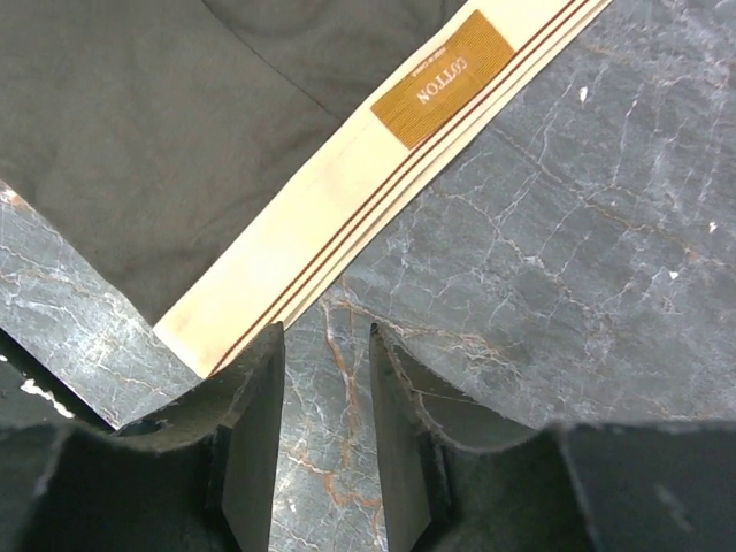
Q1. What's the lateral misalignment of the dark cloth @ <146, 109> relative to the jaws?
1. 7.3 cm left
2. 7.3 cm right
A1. 1

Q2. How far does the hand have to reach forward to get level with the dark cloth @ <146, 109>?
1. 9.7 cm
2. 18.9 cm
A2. 1

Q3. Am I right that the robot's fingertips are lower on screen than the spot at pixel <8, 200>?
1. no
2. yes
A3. 2

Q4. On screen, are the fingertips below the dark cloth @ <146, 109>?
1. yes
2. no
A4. 1

